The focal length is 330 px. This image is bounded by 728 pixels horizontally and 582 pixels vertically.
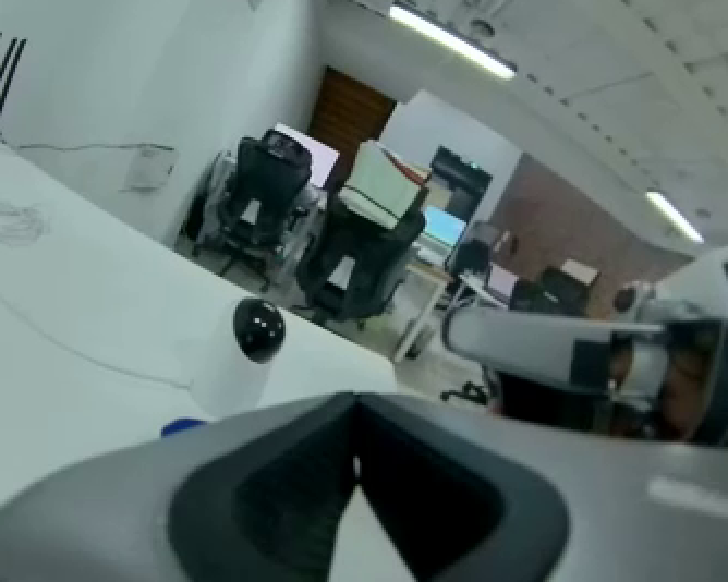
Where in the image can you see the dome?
(260, 330)

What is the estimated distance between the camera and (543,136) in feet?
11.282

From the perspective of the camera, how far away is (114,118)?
0.819 meters

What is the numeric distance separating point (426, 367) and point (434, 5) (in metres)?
3.231

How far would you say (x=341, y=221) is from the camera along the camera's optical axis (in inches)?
63.92

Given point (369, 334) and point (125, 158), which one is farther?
point (369, 334)

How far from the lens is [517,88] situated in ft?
9.630

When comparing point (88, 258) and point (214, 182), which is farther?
point (214, 182)

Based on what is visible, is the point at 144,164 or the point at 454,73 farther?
the point at 454,73

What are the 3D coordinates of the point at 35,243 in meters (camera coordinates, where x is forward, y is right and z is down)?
(0.310, -0.426, -0.045)

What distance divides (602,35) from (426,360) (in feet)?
9.437

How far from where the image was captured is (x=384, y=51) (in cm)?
301.7

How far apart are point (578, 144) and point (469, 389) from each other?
3228 millimetres

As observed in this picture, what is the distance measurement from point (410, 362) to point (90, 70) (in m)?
2.490

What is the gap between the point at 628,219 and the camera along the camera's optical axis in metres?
3.951

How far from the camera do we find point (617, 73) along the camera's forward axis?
1982mm

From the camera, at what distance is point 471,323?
0.478 feet

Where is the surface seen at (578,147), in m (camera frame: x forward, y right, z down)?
(3.454, 2.704, -1.686)
